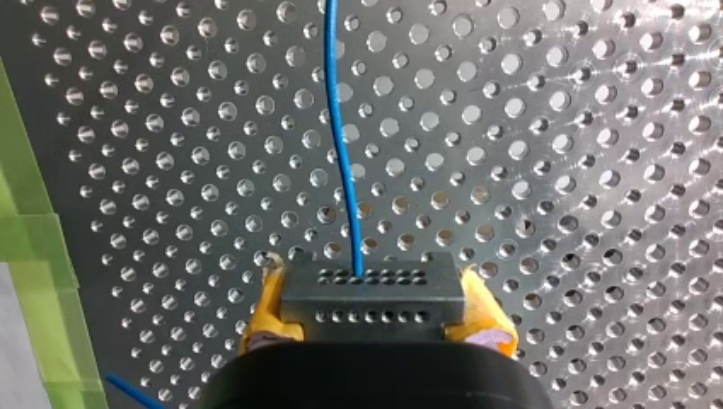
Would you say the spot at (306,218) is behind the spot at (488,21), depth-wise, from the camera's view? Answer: Yes
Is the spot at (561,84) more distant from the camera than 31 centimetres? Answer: No
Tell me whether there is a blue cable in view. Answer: Yes, there is a blue cable in view.
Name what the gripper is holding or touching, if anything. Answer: A grey block with holes
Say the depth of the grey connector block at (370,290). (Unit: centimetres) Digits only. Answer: 11.7
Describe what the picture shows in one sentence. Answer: A gripper with yellow-orange fingertips is at a grey block with holes, with a blue cable at the block's top, above a shiny metal surface full of round holes with green tape at the left.
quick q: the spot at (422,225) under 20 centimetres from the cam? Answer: No
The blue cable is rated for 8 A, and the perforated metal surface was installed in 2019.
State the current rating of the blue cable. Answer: 8 A
